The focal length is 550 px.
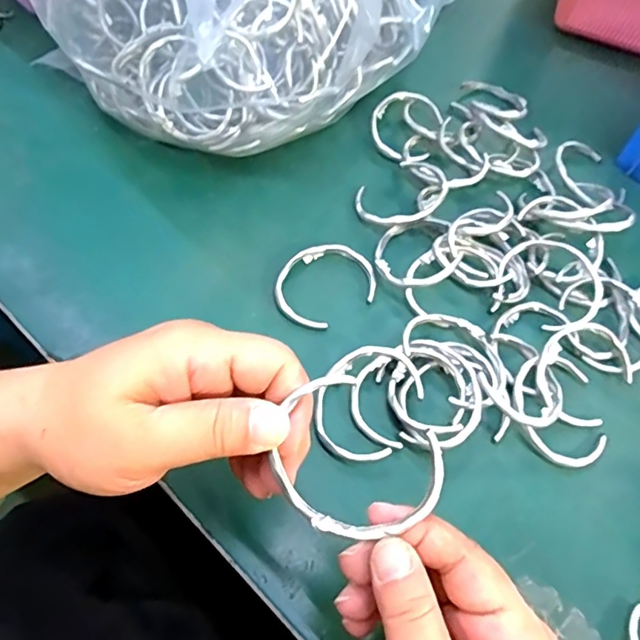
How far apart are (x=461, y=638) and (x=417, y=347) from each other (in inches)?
6.45

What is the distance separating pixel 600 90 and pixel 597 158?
0.360ft

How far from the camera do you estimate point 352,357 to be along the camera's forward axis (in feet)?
1.05

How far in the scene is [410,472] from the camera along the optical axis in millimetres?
299

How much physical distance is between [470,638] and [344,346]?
0.569ft

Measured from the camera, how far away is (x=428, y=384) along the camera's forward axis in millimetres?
330

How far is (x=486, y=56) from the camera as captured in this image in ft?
1.72

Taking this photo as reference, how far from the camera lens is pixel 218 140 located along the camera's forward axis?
0.37m

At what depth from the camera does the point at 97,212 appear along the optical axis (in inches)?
14.57

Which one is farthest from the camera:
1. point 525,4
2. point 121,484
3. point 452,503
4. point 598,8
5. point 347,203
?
point 525,4

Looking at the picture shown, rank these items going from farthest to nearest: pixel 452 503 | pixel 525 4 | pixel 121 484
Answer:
pixel 525 4 > pixel 452 503 > pixel 121 484

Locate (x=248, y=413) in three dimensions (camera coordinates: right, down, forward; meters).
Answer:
(-0.026, 0.034, 0.199)

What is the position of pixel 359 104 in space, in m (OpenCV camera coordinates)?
(0.032, -0.176, 0.445)

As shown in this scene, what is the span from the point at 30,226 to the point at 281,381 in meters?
0.25

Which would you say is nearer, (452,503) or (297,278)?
(452,503)

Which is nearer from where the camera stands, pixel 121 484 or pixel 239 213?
pixel 121 484

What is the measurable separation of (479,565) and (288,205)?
0.27 meters

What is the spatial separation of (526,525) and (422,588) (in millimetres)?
125

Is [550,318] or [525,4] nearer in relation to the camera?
[550,318]

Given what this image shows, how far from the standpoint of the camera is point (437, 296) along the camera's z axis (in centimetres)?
36.5

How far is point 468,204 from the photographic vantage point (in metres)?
0.41

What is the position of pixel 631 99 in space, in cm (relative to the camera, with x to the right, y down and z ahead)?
(28.9, -20.4, 50.7)

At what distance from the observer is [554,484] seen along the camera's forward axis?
31.0 cm
